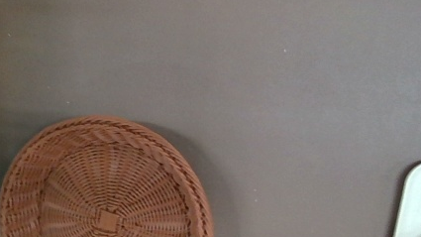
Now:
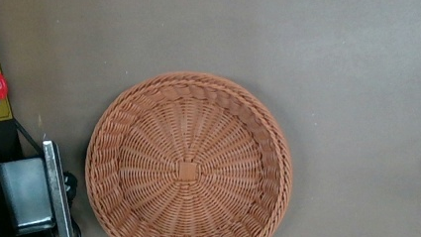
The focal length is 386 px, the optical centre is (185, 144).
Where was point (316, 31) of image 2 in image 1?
[274, 100]
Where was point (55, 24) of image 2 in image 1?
[6, 37]
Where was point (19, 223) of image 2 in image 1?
out of view
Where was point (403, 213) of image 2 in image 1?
out of view
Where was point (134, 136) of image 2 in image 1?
[61, 171]
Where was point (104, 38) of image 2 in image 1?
[52, 62]
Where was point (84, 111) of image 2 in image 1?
[18, 133]
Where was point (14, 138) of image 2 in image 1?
out of view
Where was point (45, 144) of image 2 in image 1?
out of view
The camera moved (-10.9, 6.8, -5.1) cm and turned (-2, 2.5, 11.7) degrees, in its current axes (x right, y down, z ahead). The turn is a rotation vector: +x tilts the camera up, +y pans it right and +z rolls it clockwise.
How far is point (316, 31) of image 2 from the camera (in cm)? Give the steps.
Match in image 1: (274, 100)
Lens distortion: small
With the camera's turn undone = (274, 100) rotated by (2, -2.5, -11.7) degrees = (245, 71)
Parallax in x = 245 − 316 = -71 px
Pixels from centre = 245 − 185 = 60 px
Depth = (focal length × move right − pixels from centre × move ahead) / parallax = (386 × (-10.9) − 60 × (-5.1)) / (-71) = (-4207.4 − (-306)) / (-71) = -3901.4 / (-71) = 54.9 cm
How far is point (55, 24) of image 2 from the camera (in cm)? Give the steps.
Match in image 1: (6, 37)
Lens distortion: small
With the camera's turn undone = (6, 37) rotated by (2, -2.5, -11.7) degrees = (-37, 61)
Parallax in x = -37 − 55 = -92 px
Pixels from centre = -37 − 185 = -222 px
Depth = (focal length × move right − pixels from centre × move ahead) / parallax = (386 × (-10.9) − (-222) × (-5.1)) / (-92) = (-4207.4 − 1132.2) / (-92) = -5339.6 / (-92) = 58.0 cm
